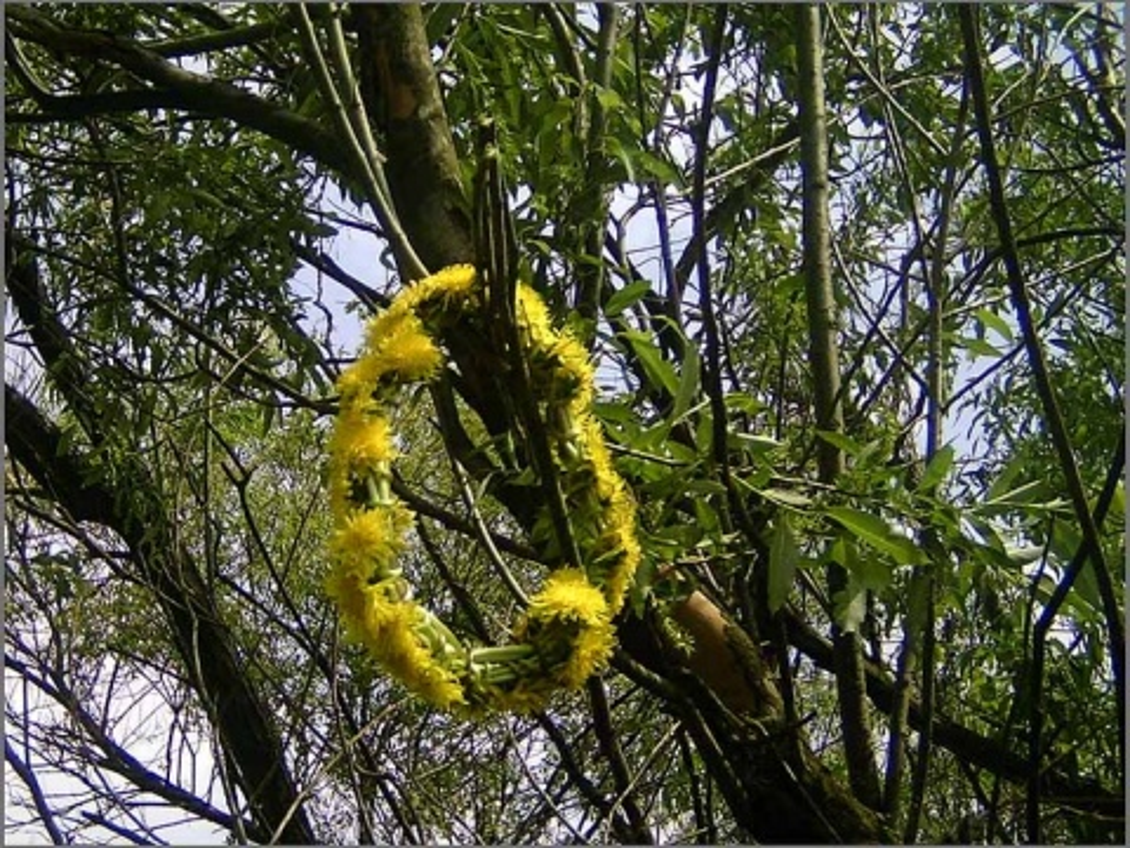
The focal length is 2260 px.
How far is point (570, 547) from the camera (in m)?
1.23
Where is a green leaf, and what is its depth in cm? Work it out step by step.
Pixel: (876, 535)
Opposite edges: (829, 507), (924, 561)
Size in the image = sqrt((924 - 829)^2 + (561 - 507)^2) = 109 px
Physical size ≈ 6.8 cm
Distance = focal length * physical size / size in the image = 2260 * 6.8 / 109 = 141.0 cm
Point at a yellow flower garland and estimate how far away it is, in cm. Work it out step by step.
Pixel: (387, 521)
Opposite edges: (429, 276), (514, 710)
Size in the image = sqrt((514 - 429)^2 + (710 - 276)^2) = 442 px
Physical size ≈ 22.9 cm
Distance = focal length * physical size / size in the image = 2260 * 22.9 / 442 = 117.1 cm
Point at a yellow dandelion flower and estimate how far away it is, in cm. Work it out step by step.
Pixel: (568, 599)
Opposite edges: (530, 599), (603, 599)
Size in the image = 603 - 530 = 73 px
Physical size ≈ 3.8 cm
Distance = focal length * physical size / size in the image = 2260 * 3.8 / 73 = 117.6 cm
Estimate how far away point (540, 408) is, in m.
1.25
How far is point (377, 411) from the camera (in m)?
1.19
